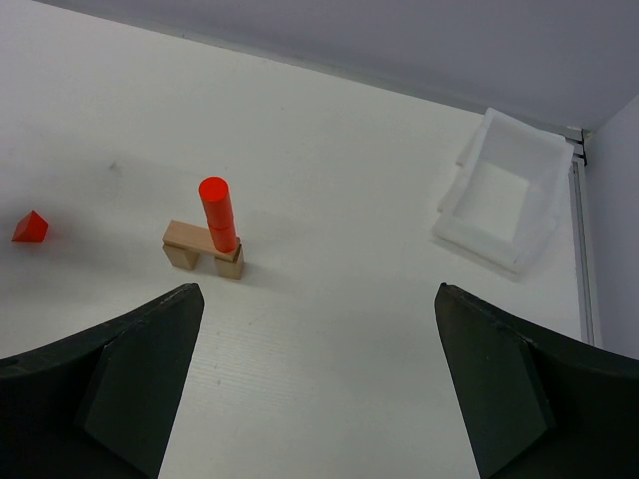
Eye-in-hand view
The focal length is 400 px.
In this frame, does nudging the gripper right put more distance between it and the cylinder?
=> yep
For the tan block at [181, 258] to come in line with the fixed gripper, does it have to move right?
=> yep
